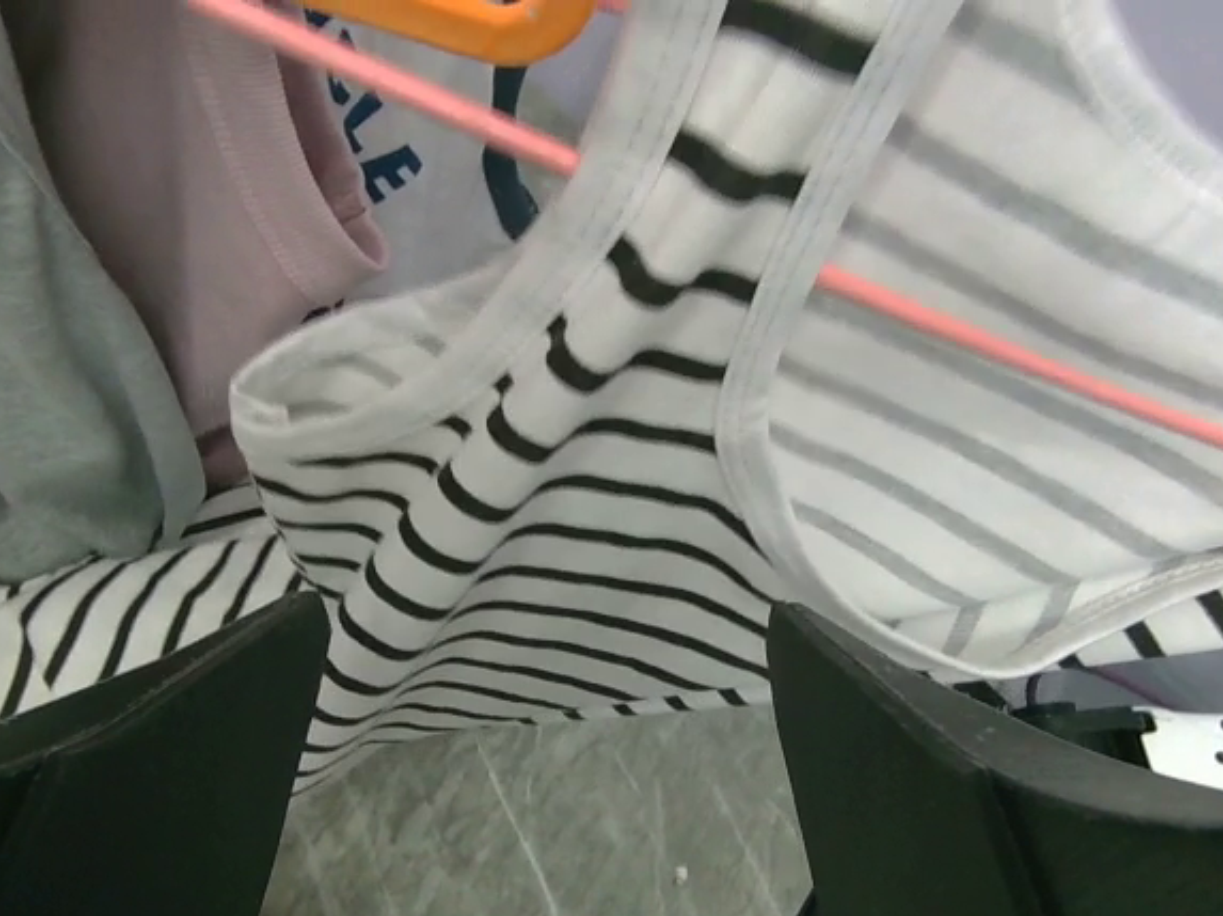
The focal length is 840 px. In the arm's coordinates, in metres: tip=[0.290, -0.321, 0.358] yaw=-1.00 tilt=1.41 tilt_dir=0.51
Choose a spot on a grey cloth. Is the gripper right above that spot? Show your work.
Grey cloth: at (48, 453)
Where the gripper would land: (334, 857)
Error right in the picture ≈ -0.138 m
Error up in the picture ≈ 0.110 m
Picture right, in the arm's axes = (cos(yaw), sin(yaw)) = (cos(-1.00), sin(-1.00)) = (0.540, -0.841)
Picture up, in the arm's axes = (-sin(yaw), cos(yaw)) = (0.841, 0.540)
Move = error right × picture right + error up × picture up = -0.138 × (0.540, -0.841) + 0.110 × (0.841, 0.540) = (0.018, 0.175) m
New position = tip + move = (0.290, -0.321) + (0.018, 0.175) = (0.308, -0.146) m
Length of the move = √(0.018² + 0.175²) = 0.176 m
Lined up (within 0.02 m)? 0.176 ≥ 0.02, so no
